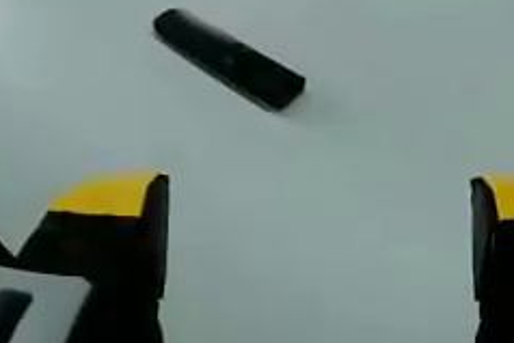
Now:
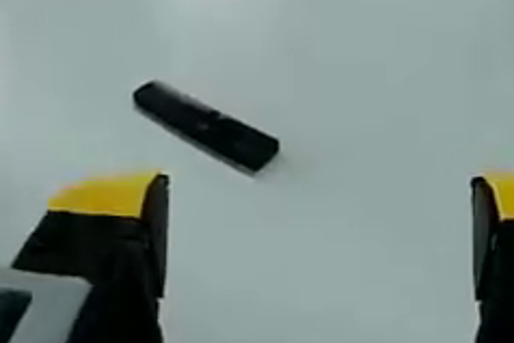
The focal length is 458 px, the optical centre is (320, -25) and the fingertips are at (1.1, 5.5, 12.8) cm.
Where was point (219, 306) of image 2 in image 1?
[234, 251]
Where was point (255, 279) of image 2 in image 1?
[276, 222]
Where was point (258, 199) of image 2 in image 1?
[280, 139]
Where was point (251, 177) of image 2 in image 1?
[275, 115]
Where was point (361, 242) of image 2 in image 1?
[383, 190]
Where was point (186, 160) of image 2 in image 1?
[209, 93]
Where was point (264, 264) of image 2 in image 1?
[285, 206]
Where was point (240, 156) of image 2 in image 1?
[264, 92]
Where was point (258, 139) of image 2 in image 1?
[283, 75]
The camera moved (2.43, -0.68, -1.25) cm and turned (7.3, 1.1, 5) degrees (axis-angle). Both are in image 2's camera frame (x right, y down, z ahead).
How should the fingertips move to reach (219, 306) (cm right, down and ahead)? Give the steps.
Match in image 1: (234, 251)
Lens distortion: too large to triangulate
Estimated depth ≈ 22.4 cm
Right of the camera ≈ -6.2 cm
Down from the camera ≈ 20.6 cm
From the fingertips = (right, down, depth) − fingertips = (-6.2, 20.6, 22.4) − (1.1, 5.5, 12.8) = (-7.3, 15.1, 9.6) cm
Would closing now pinch that exact spot? no
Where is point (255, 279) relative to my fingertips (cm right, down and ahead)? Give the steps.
Match in image 1: (276, 222)
Lens distortion: too large to triangulate
Estimated depth ≈ 24.7 cm
Right of the camera ≈ -4.1 cm
Down from the camera ≈ 19.7 cm
From the fingertips = (right, down, depth) − fingertips = (-4.1, 19.7, 24.7) − (1.1, 5.5, 12.8) = (-5.2, 14.2, 11.9) cm
Would closing now pinch that exact spot? no
